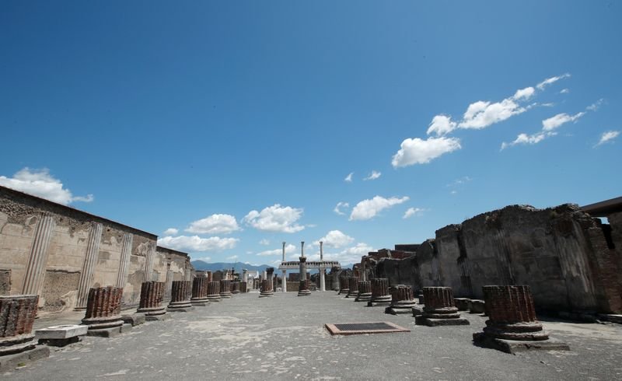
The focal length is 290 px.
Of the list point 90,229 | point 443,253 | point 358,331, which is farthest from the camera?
point 443,253

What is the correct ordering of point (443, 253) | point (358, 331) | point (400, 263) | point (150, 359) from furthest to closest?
1. point (400, 263)
2. point (443, 253)
3. point (358, 331)
4. point (150, 359)

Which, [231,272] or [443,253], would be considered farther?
[231,272]

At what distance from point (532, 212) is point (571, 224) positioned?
58.4 inches

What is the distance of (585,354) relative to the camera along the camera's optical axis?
4.97 m

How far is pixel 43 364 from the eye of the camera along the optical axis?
5102 millimetres

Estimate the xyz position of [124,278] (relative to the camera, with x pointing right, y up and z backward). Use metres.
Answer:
(-10.39, -4.90, -16.09)

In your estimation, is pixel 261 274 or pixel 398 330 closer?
pixel 398 330

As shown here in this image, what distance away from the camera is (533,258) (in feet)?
34.3

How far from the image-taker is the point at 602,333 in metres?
6.70

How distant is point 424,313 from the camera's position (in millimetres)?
8719

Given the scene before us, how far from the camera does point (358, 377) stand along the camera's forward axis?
4066mm

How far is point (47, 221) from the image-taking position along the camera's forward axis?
444 inches

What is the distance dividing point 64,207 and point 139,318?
21.3 ft

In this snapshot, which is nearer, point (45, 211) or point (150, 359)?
point (150, 359)

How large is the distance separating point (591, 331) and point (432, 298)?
3502 mm

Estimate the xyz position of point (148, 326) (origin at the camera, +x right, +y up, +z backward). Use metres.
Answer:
(-5.11, -4.30, -9.13)

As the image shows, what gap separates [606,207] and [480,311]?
6790 millimetres

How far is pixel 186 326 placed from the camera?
9.23 metres

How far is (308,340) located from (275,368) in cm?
212

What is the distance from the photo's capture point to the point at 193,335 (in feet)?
24.8

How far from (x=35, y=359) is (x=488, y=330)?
28.9ft

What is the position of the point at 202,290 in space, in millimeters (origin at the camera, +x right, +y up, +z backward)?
(-6575, -6057, -17562)
